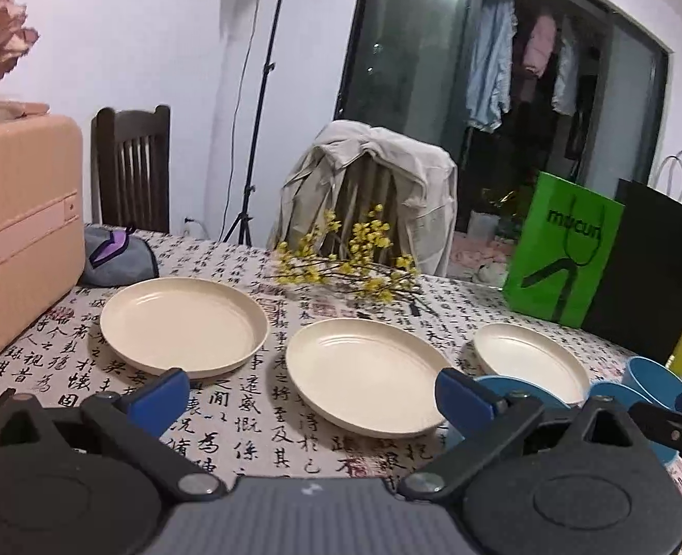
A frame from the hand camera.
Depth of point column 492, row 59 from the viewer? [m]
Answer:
2.29 metres.
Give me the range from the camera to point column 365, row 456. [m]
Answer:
0.33 metres.
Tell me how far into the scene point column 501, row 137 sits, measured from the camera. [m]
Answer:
3.22 metres.
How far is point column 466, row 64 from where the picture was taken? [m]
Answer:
1.87 metres.
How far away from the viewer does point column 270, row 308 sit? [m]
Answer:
0.54 metres.
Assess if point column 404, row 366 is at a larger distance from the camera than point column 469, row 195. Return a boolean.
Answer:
False
